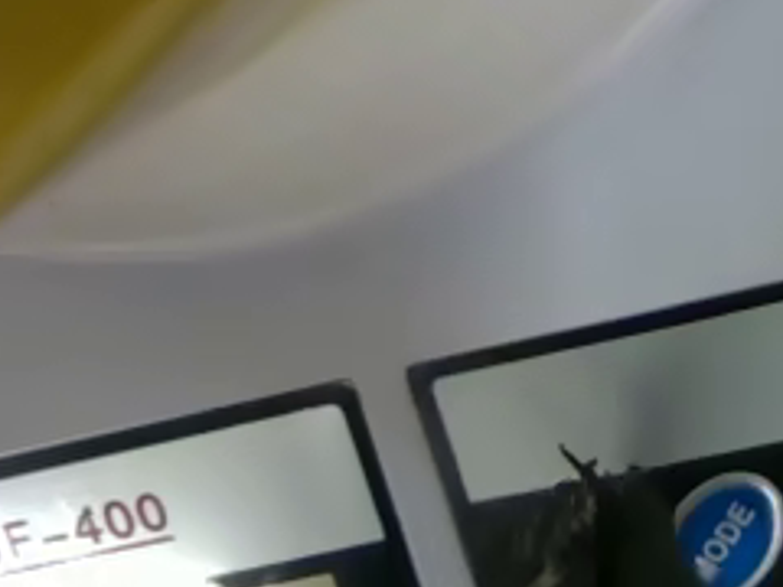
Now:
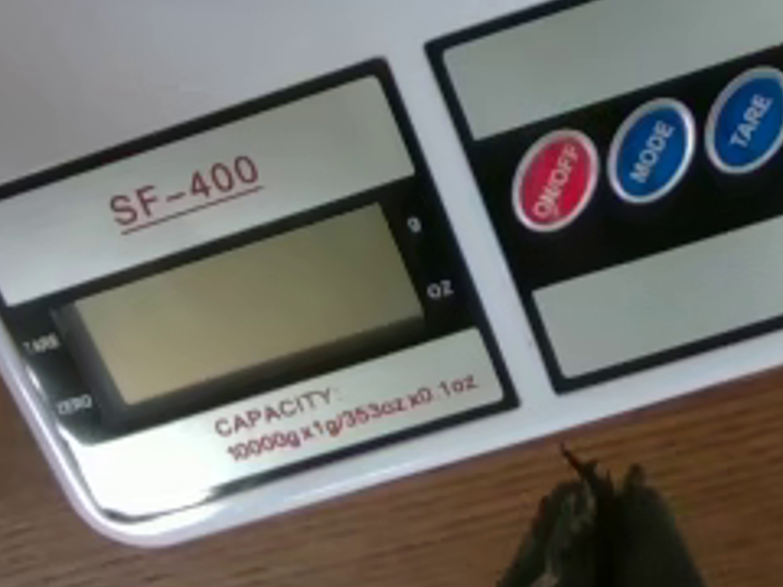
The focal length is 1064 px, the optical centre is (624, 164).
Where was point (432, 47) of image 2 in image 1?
[418, 374]
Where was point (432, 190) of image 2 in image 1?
[405, 563]
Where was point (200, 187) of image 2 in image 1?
[89, 529]
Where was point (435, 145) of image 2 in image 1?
[413, 503]
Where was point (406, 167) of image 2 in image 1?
[372, 530]
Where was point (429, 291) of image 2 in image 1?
out of view
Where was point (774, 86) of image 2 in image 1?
out of view
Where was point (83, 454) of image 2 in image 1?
out of view
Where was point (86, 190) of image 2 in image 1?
out of view
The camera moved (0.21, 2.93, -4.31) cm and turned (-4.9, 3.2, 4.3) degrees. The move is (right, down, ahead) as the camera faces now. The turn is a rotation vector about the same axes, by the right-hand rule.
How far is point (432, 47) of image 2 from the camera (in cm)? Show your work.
In image 1: (418, 374)
Lens distortion: small
With the camera's turn undone = (418, 374) rotated by (4.9, -3.2, -4.3) degrees = (372, 300)
Parallax in y = 300 - 47 = 253 px
Pixels from centre = 300 - 164 = 136 px
Depth = (focal length × move down - pixels from centre × move ahead) / parallax = (1064 × 2.93 - 136 × (-4.31)) / 253 = (3117.52 - (-586.16)) / 253 = 3703.68 / 253 = 14.6 cm
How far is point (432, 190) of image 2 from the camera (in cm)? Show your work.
In image 1: (405, 563)
Lens distortion: small
With the camera's turn undone = (405, 563) rotated by (4.9, -3.2, -4.3) degrees = (376, 483)
Parallax in y = 483 - 190 = 293 px
Pixels from centre = 483 - 164 = 319 px
Depth = (focal length × move down - pixels from centre × move ahead) / parallax = (1064 × 2.93 - 319 × (-4.31)) / 293 = (3117.52 - (-1374.89)) / 293 = 4492.41 / 293 = 15.3 cm
